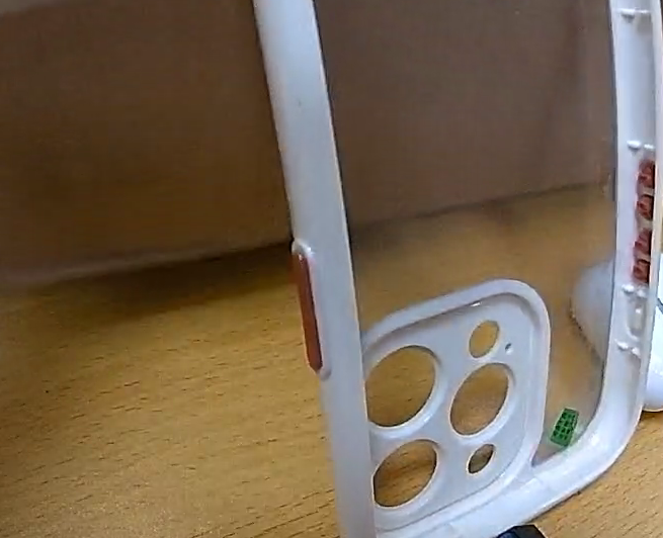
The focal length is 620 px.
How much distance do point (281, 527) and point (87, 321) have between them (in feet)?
0.220

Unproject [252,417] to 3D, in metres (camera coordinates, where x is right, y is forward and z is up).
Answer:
(-0.016, 0.126, -0.031)

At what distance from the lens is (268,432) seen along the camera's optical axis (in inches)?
4.87

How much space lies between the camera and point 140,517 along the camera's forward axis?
0.107m

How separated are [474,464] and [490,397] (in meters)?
0.019

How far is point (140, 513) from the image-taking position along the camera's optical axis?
108mm

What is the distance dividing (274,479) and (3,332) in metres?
0.074

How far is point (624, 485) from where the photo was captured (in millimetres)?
125

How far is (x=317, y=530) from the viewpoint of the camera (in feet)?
0.364

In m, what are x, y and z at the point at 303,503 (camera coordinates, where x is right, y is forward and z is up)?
(-0.005, 0.114, -0.045)

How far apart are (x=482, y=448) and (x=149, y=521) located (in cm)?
6.8

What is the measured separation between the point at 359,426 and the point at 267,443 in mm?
40

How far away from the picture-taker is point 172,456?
11.7 cm

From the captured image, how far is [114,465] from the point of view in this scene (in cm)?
11.4

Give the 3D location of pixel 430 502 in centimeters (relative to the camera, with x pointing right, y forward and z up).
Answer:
(2.0, 11.2, -4.4)

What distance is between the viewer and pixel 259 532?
109 mm

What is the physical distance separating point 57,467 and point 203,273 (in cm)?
6.1

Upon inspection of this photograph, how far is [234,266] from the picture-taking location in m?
0.155

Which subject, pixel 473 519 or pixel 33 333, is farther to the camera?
pixel 33 333

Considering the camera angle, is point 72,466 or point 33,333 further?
point 33,333
